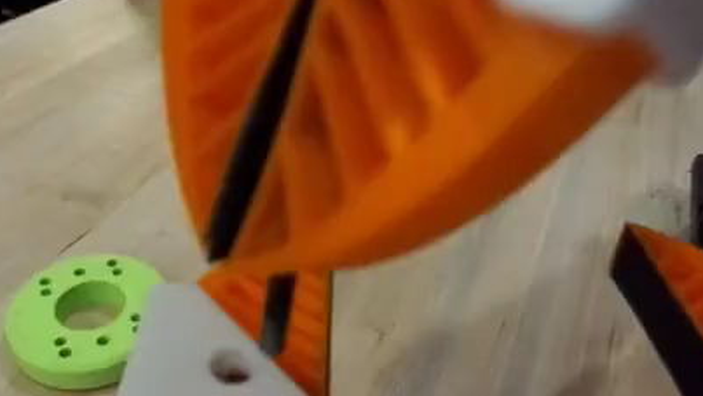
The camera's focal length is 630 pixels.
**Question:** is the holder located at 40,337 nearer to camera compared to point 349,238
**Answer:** No.

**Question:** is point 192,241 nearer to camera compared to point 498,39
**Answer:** No.

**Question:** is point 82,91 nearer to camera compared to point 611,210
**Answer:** No.

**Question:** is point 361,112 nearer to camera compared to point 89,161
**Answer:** Yes.

